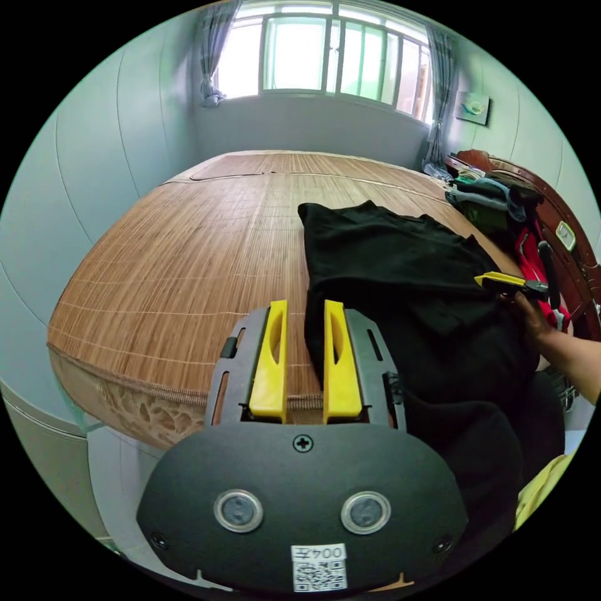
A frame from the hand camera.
more distant of the surface at [267, 230] / the surface at [210, 282]	surface at [267, 230]
estimated depth of the surface at [190, 255] (m)	0.406
nearest to cam (the surface at [169, 239]|the surface at [407, 342])	surface at [407, 342]
estimated depth of the surface at [345, 158] (m)	1.443
